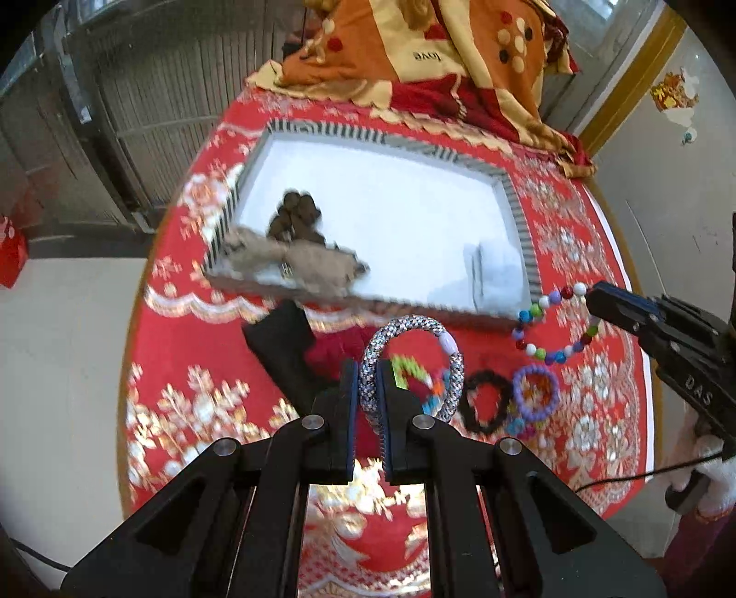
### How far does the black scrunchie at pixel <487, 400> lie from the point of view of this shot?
24.6 cm from the camera.

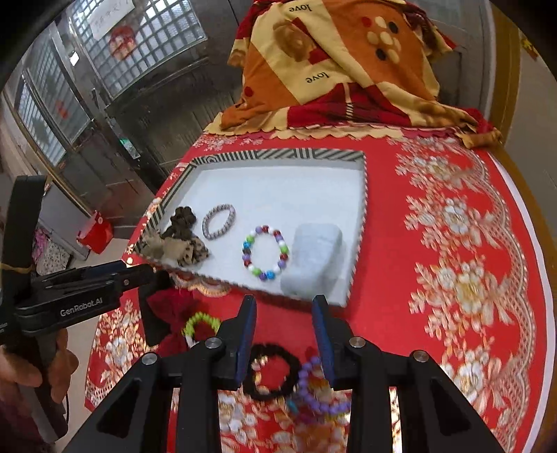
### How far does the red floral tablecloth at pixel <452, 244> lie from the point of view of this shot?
21.0 cm from the camera.

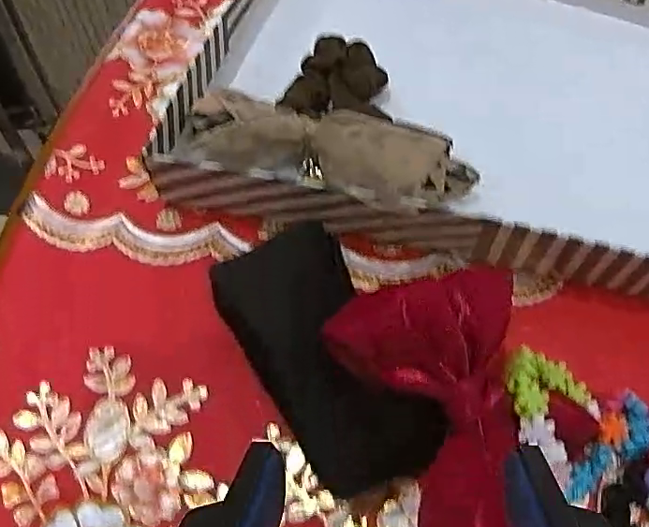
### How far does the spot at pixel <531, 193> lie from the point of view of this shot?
26.1 cm from the camera.

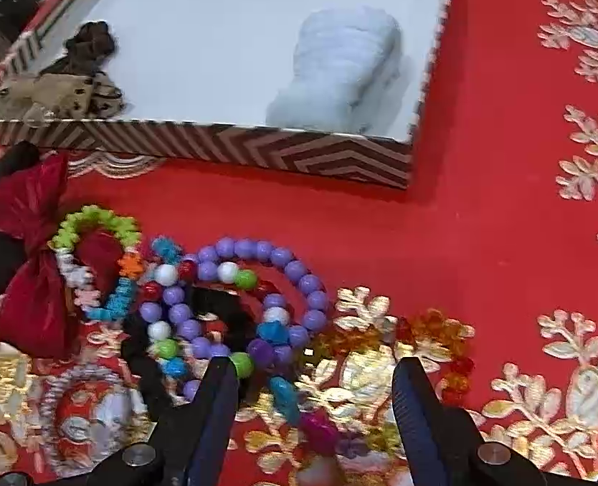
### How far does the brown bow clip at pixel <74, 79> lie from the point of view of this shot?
23.6 cm from the camera.

